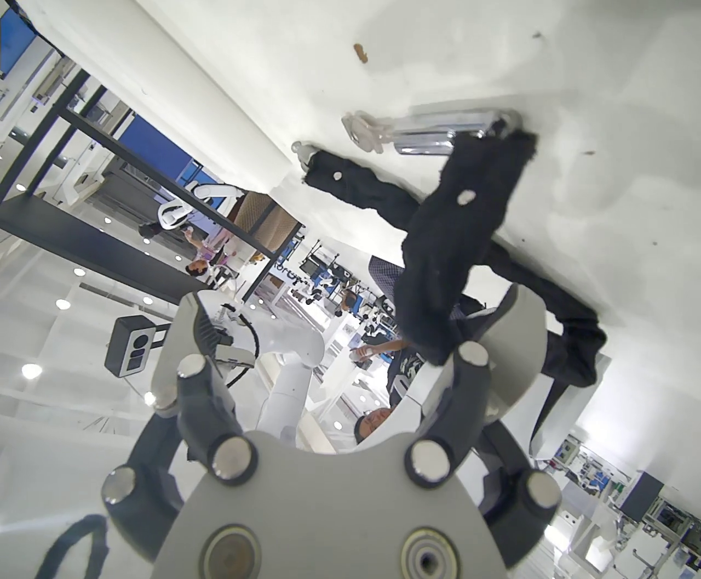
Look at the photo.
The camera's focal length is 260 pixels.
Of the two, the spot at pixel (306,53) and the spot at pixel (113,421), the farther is the spot at pixel (113,421).
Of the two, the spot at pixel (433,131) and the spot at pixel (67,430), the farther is the spot at pixel (67,430).
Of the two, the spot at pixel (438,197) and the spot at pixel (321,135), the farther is the spot at pixel (321,135).
